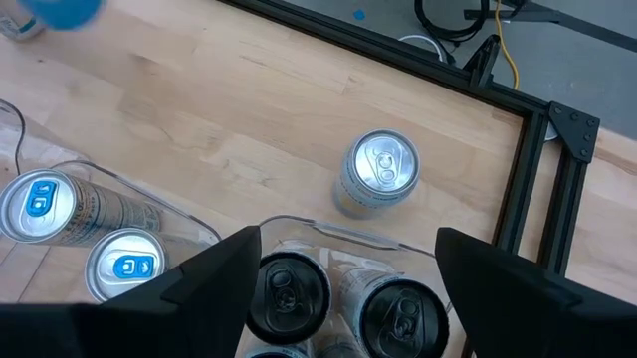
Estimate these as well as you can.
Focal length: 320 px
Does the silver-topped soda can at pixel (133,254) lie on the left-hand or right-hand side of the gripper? left
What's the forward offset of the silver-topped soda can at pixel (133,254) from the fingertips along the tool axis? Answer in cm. roughly 8.8 centimetres
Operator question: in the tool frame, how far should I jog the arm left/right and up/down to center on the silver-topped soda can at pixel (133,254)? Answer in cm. left by 13.7 centimetres and down by 6.6 centimetres
